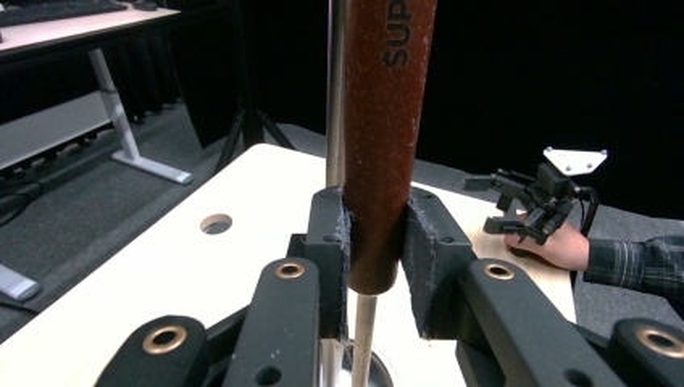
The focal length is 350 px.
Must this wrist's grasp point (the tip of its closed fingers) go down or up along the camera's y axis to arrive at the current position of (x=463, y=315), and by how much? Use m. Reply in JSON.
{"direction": "down", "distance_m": 0.018}

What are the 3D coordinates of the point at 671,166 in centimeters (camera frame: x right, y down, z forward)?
(124.5, -10.2, 131.4)

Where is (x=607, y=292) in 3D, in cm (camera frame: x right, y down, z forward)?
(100.6, 37.5, 131.7)

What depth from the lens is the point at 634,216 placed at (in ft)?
5.269

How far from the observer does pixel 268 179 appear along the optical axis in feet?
2.149

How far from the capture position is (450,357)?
396mm

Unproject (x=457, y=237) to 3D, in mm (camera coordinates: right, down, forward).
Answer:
(25, 10, 77)

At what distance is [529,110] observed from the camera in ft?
4.504

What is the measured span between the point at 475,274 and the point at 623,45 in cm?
150.9

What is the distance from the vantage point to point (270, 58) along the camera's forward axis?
1800mm

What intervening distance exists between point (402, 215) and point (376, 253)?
1.3 centimetres

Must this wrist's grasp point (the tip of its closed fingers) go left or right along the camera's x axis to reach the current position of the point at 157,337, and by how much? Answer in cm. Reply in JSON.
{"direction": "left", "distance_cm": 3.9}

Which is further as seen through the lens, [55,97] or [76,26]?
[55,97]

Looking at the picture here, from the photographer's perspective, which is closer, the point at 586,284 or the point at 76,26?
the point at 76,26

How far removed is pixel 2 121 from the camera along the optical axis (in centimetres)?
139.4

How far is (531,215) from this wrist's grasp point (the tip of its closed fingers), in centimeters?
39.5

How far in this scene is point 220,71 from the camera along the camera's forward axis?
5.499ft

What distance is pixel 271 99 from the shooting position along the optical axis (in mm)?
1919

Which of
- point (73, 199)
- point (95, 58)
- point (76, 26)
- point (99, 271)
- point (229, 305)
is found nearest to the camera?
point (229, 305)

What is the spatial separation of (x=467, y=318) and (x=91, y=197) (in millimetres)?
2055

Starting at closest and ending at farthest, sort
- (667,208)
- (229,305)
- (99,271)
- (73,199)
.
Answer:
(229,305)
(99,271)
(667,208)
(73,199)

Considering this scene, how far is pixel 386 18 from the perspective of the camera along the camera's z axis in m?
0.071

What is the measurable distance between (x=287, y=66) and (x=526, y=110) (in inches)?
44.33

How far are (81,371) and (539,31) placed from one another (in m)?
1.488

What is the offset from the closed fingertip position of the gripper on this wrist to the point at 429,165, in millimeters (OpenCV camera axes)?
(450, -157, 1724)

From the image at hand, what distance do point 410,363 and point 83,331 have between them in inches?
14.84

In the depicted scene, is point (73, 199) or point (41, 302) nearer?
point (41, 302)
